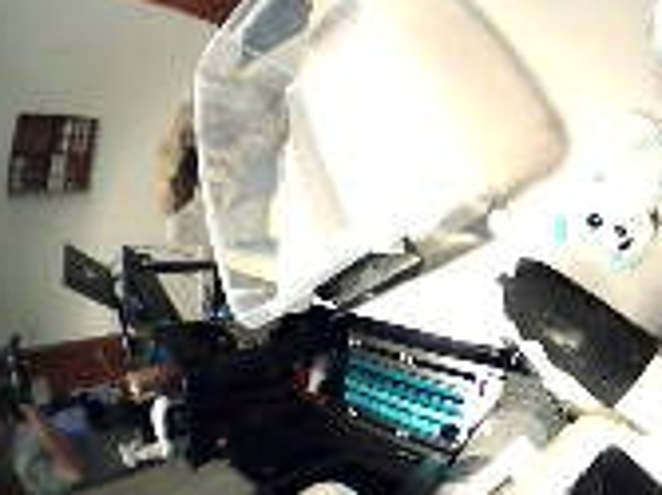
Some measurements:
Of the spot at pixel (287,81) and the spot at pixel (541,120), the camera is closer to the spot at pixel (541,120).
Of the two, the spot at pixel (576,176) and the spot at pixel (477,394), the farther is the spot at pixel (477,394).
In this photo, of the spot at pixel (473,413) and the spot at pixel (596,136), the one closer to the camera is the spot at pixel (596,136).
The vector from the spot at pixel (473,413) to the spot at pixel (541,120) has a length of 386 millimeters.
The spot at pixel (648,275) is at a depth of 179 millimeters.
distance from the spot at pixel (287,81) to the spot at pixel (477,394) is roughly 615 millimeters
